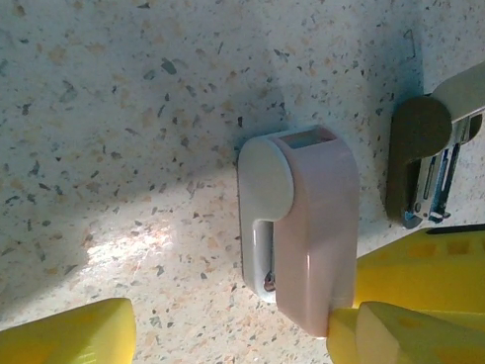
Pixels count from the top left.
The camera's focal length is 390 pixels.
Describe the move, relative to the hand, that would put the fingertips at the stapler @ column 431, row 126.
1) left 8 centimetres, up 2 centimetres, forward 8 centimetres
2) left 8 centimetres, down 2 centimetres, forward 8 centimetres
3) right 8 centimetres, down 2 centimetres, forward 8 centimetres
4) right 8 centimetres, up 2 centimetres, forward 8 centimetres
4

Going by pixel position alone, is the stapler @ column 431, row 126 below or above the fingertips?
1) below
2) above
2

